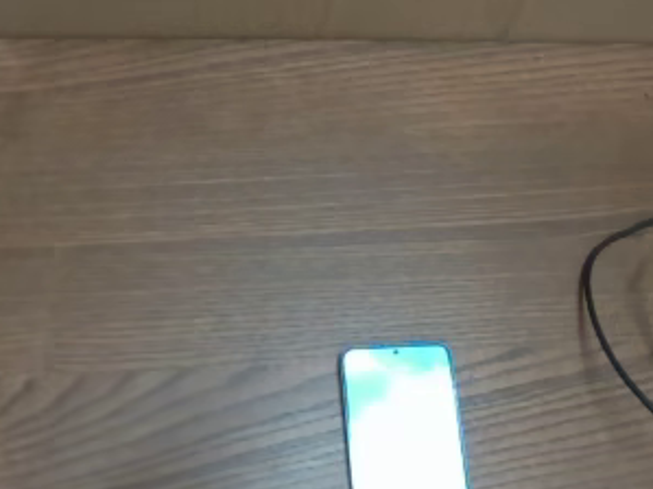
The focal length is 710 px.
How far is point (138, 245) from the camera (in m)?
0.478
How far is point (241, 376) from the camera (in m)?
0.464
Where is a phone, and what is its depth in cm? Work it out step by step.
Pixel: (409, 485)
Opposite edges: (351, 474), (464, 463)
Apparent size = sqrt((464 - 351)^2 + (474 - 463)^2) = 114 px
Real size ≈ 7.4 cm
Depth = focal length * real size / apparent size = 710 * 7.4 / 114 = 46.1 cm
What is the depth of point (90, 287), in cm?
46.6
